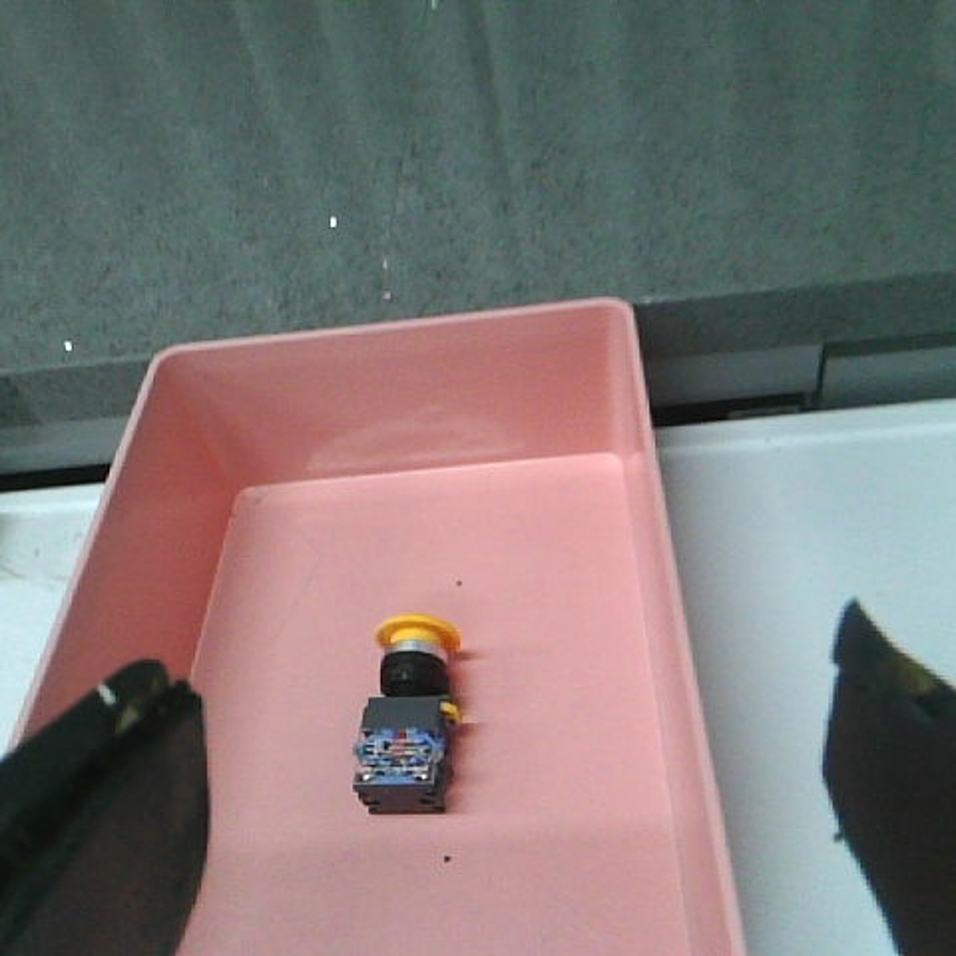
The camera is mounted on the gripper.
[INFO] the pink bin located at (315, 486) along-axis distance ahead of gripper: 16.1 in
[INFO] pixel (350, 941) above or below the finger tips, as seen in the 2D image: Below
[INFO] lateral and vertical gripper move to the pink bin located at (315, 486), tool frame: Left by 4.0 in, then down by 5.4 in
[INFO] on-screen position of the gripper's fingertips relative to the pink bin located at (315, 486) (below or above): Below
